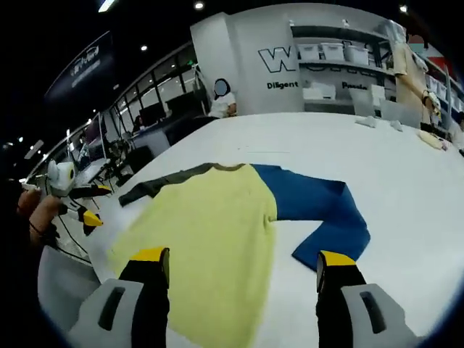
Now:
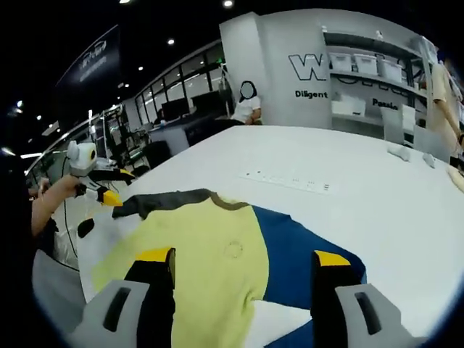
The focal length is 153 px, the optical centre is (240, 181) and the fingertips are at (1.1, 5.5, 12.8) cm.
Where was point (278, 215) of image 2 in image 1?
[270, 167]
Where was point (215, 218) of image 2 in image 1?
[221, 179]
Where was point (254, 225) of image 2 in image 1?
[255, 175]
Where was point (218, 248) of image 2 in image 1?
[229, 197]
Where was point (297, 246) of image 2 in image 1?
[291, 182]
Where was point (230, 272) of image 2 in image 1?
[245, 208]
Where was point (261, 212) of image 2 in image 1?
[257, 166]
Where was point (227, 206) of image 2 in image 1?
[229, 169]
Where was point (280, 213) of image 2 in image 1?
[272, 166]
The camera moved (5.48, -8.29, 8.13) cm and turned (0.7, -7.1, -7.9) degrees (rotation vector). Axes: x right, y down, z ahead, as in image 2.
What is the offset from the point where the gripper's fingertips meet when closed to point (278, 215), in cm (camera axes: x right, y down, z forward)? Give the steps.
In image 1: (270, 167)
Lens distortion: small
With the camera's turn undone = (270, 167) rotated by (-0.7, 7.1, 7.9) degrees = (292, 174)
Parallax in y = 174 - 215 = -41 px
Pixels from centre = 174 - 181 = -7 px
Depth = (focal length * move down - pixels from centre * move ahead) / parallax = (153 * (-8.29) - (-7) * 8.13) / (-41) = (-1268.37 - (-56.91)) / (-41) = -1211.46 / (-41) = 29.5 cm
Right of the camera: about 7.5 cm
Down from the camera: about 6.8 cm
From the fingertips = (right, down, depth) - fingertips = (7.5, 6.8, 29.5) - (1.1, 5.5, 12.8) = (6.4, 1.3, 16.7) cm
Between the fingers? no
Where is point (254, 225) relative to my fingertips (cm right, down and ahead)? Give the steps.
In image 1: (255, 175)
Lens distortion: small
With the camera's turn undone = (255, 175) rotated by (-0.7, 7.1, 7.9) degrees = (275, 180)
Parallax in y = 180 - 225 = -45 px
Pixels from centre = 180 - 181 = -1 px
Depth = (focal length * move down - pixels from centre * move ahead) / parallax = (153 * (-8.29) - (-1) * 8.13) / (-45) = (-1268.37 - (-8.13)) / (-45) = -1260.24 / (-45) = 28.0 cm
Right of the camera: about 2.7 cm
Down from the camera: about 8.3 cm
From the fingertips = (right, down, depth) - fingertips = (2.7, 8.3, 28.0) - (1.1, 5.5, 12.8) = (1.6, 2.8, 15.2) cm
Between the fingers? no
